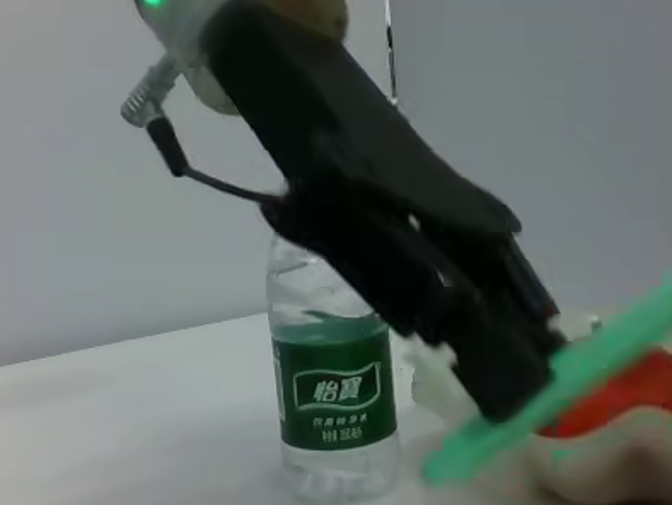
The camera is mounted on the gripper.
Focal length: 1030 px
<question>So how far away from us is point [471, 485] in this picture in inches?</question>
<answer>20.7</answer>
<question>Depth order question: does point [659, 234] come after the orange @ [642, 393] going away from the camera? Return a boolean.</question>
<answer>true</answer>
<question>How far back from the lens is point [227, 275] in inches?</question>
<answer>37.3</answer>
